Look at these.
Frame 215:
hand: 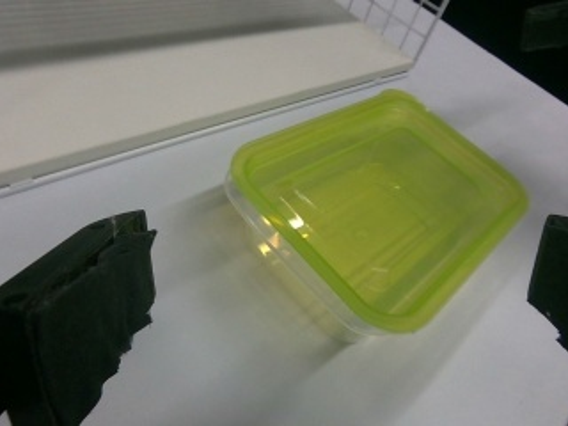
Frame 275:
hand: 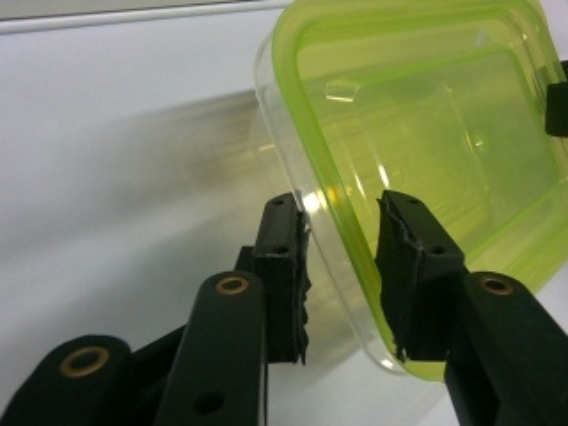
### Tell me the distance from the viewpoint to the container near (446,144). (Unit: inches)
7.5

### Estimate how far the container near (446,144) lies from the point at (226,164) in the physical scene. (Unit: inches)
4.3

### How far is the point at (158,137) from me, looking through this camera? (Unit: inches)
6.1

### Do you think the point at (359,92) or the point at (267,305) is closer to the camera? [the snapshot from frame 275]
point at (267,305)

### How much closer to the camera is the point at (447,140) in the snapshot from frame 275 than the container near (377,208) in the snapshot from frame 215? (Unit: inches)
2.3

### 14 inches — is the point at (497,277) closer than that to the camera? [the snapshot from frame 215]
Yes.

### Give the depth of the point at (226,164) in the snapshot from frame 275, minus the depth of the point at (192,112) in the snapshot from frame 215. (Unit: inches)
-3.3

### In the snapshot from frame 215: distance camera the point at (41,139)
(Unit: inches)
7.9

